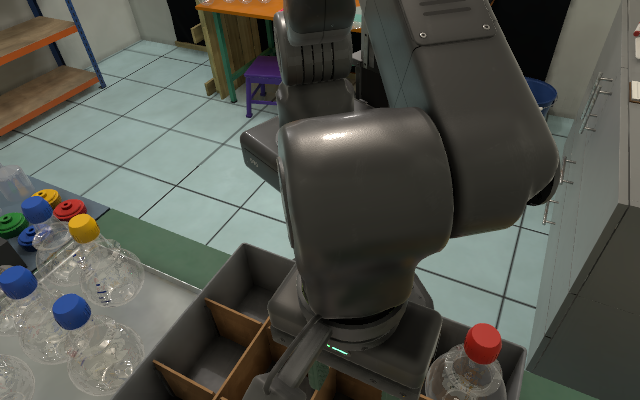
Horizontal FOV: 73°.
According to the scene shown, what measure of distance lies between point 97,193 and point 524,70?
237.6cm

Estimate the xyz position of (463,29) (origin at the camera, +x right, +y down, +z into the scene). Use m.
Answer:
(0.073, -0.087, 0.221)

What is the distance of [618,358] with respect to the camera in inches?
43.98

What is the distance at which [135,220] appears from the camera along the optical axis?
862 mm

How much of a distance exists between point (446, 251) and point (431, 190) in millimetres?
1697

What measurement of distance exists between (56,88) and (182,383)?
9.814ft

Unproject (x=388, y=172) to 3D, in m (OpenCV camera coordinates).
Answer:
(0.029, -0.012, 0.182)

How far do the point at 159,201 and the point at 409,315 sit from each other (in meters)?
2.031

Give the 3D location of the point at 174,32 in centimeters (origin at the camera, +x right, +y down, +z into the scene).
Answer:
(-117.1, -134.8, 348.5)

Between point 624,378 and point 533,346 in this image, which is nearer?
point 624,378

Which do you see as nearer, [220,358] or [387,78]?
[387,78]

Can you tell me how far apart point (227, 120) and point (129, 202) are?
0.815 meters

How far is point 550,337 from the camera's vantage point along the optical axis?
3.911 ft

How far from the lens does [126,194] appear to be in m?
2.179

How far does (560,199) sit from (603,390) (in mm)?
736

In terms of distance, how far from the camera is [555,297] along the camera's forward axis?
3.942 ft

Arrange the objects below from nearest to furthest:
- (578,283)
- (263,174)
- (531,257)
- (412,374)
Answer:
(412,374)
(263,174)
(578,283)
(531,257)

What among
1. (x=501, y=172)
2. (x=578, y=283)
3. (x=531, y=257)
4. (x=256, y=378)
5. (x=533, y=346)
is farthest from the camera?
(x=531, y=257)

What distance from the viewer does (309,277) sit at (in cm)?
20.8

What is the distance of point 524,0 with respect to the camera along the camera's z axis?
2198 millimetres

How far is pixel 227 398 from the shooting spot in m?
0.523

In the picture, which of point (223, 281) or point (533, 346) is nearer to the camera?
point (223, 281)

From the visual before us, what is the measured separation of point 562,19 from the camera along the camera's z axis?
2178 mm
